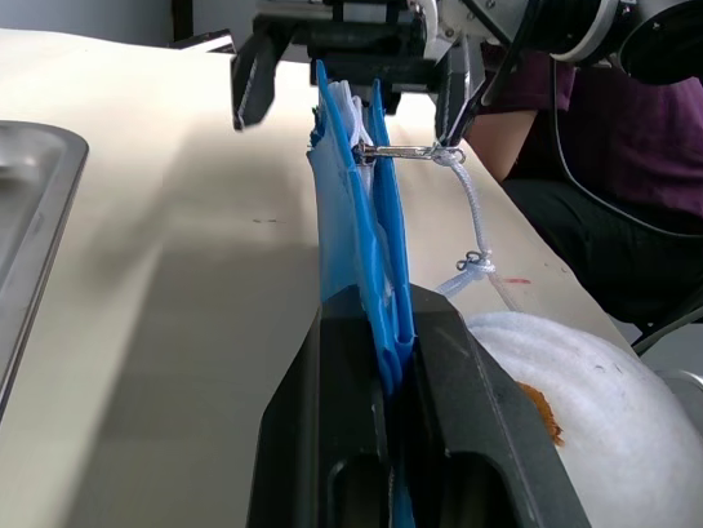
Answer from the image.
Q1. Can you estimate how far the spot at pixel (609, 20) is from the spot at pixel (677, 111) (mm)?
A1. approx 703 millimeters

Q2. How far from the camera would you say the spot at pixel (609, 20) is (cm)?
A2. Estimated at 28.4 centimeters.

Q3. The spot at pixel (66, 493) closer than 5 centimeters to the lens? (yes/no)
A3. No.

